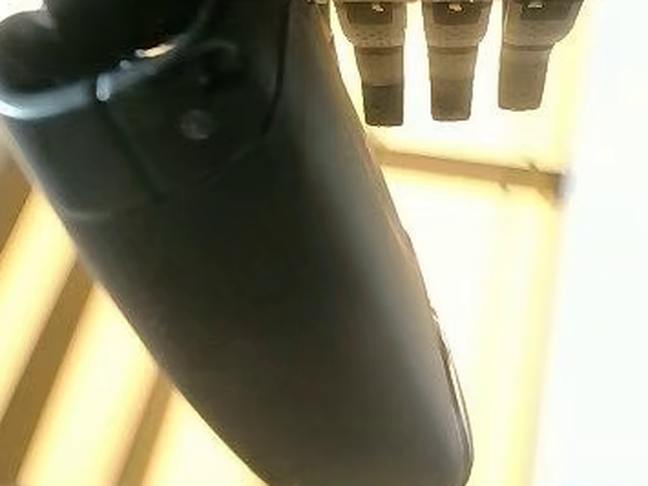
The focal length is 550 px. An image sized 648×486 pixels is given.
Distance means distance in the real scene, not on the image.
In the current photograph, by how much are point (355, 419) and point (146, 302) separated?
0.110ft

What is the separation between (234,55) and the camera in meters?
0.053

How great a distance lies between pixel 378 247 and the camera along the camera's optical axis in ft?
0.234

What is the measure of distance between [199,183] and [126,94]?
0.011 meters

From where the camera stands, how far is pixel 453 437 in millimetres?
98

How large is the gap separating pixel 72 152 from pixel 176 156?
11 millimetres

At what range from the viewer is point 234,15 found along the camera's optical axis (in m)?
0.053

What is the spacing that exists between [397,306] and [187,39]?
0.043 meters

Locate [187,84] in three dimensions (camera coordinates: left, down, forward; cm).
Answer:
(1.3, -1.5, 5.5)

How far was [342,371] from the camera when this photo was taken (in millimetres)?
76

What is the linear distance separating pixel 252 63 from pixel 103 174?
0.020 m

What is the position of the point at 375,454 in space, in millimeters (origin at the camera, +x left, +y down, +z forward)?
(-8, 33, 88)

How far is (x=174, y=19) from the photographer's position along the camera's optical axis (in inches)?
2.12

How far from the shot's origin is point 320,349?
2.86 inches

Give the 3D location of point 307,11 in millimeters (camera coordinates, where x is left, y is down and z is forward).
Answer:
(2, -26, 61)

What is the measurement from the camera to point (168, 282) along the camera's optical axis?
0.221 feet

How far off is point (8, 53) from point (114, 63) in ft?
0.039

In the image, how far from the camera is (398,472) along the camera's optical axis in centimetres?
9.4
